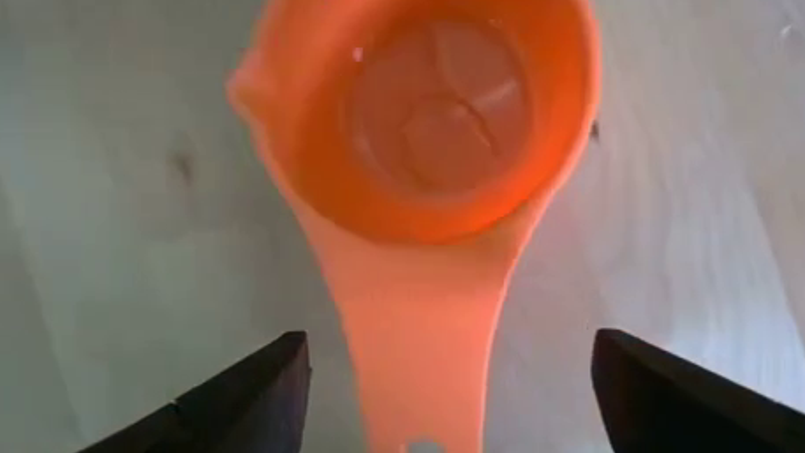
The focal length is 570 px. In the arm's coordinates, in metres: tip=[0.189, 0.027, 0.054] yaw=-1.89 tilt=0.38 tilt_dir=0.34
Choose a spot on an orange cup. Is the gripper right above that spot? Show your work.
Orange cup: pixel (434, 85)
Where the gripper would land: (460, 334)
Error right in the picture ≈ -0.012 m
Error up in the picture ≈ 0.061 m
Picture right, in the arm's axes = (cos(yaw), sin(yaw)) = (cos(-1.89), sin(-1.89)) = (-0.314, -0.949)
Picture up, in the arm's axes = (-sin(yaw), cos(yaw)) = (0.949, -0.314)
Move = error right × picture right + error up × picture up = -0.012 × (-0.314, -0.949) + 0.061 × (0.949, -0.314) = (0.062, -0.008) m
Target = tip + move = (0.189, 0.027) + (0.062, -0.008) = (0.251, 0.019) m
Length of the move = √(0.062² + (-0.008)²) = 0.063 m
Lined up (within 0.02 m)? 0.063 ≥ 0.02, so no
